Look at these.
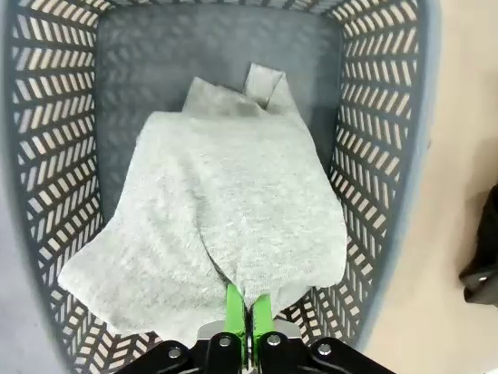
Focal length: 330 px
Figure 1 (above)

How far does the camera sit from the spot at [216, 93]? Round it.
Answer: About 24 cm.
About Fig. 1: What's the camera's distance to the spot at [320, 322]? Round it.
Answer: Approximately 27 cm.
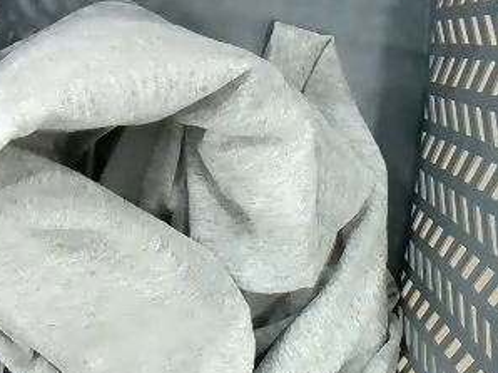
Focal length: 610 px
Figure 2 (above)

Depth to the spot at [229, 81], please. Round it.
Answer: Roughly 19 cm.
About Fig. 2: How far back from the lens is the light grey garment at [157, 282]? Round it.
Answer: Close to 21 cm.
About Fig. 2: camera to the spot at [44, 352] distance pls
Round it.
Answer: The spot at [44, 352] sits about 23 cm away.
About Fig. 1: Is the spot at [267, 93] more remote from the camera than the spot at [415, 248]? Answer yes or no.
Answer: no
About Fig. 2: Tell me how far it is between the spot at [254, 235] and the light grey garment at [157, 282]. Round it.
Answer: That's roughly 4 cm.
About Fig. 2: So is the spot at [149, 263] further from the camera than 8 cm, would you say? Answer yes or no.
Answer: yes
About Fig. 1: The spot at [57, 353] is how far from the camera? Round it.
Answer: Maybe 20 cm.
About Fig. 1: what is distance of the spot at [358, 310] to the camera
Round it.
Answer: About 20 cm from the camera.
